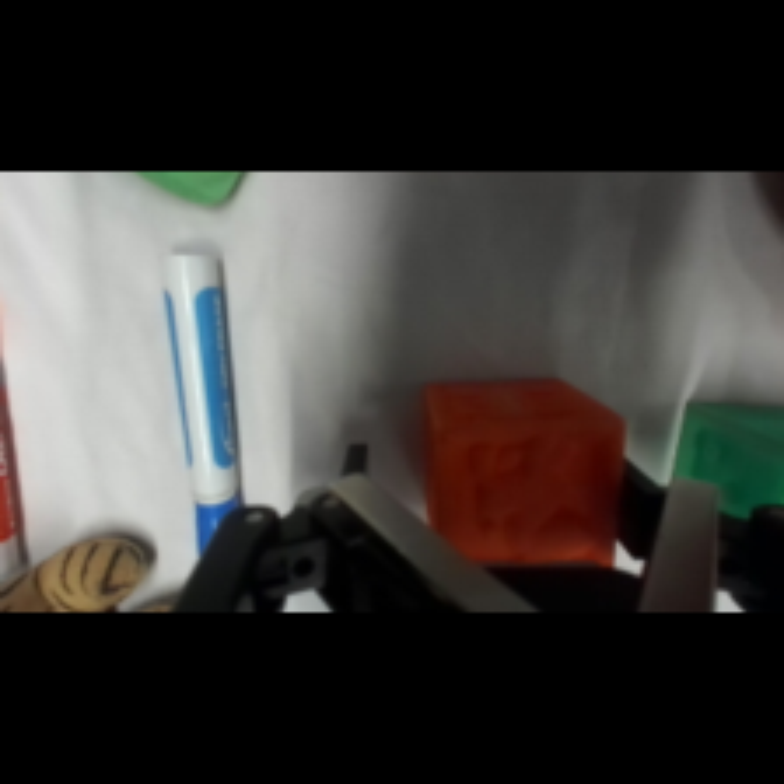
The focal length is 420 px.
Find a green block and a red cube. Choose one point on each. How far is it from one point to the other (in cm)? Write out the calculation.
Green block: at (740, 449), depth ≈ 15.1 cm
Red cube: at (519, 470), depth ≈ 12.0 cm
Difference across the image ≈ 8.8 cm
Depth difference = 15.1 - 12.0 = 3.1 cm
Straight-line distance = sqrt(difference across the image^2 + depth difference^2) = sqrt(8.8^2 + 3.1^2) = 9.3 cm
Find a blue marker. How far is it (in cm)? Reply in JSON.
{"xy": [194, 285], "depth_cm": 14.7}
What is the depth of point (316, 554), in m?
0.101
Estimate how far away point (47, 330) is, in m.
0.166
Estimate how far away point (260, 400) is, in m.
0.172
